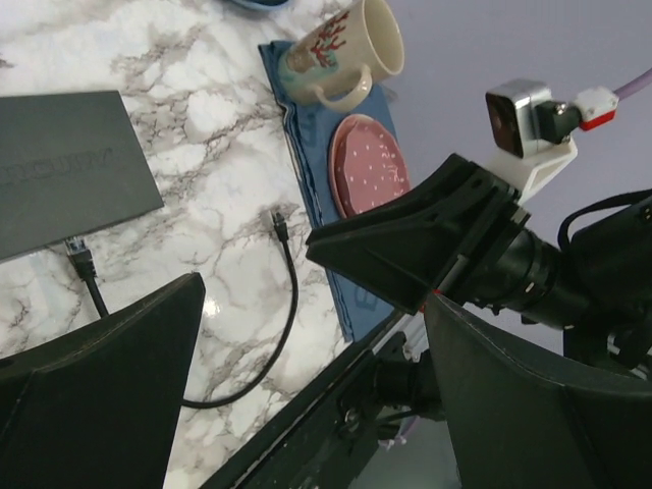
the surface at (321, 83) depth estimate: 0.48 m.
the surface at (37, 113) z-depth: 0.27 m.
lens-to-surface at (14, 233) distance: 0.25 m.
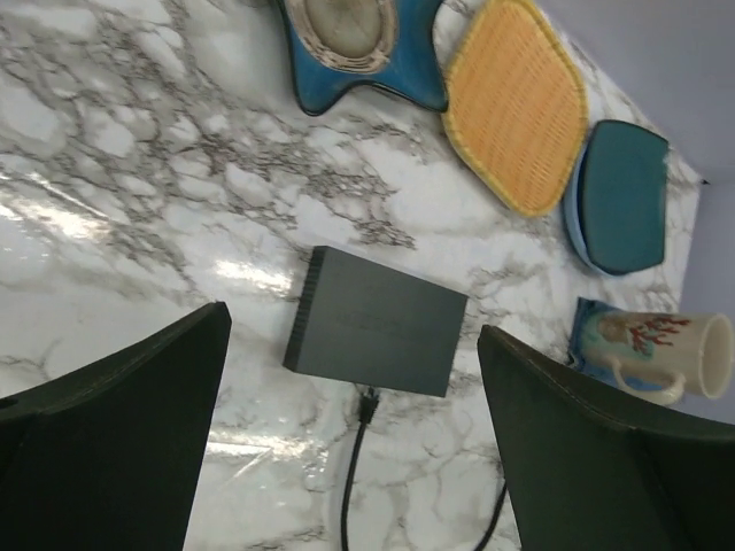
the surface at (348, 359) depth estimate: 0.36 m.
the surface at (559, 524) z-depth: 0.09 m.
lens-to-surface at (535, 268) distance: 0.52 m.
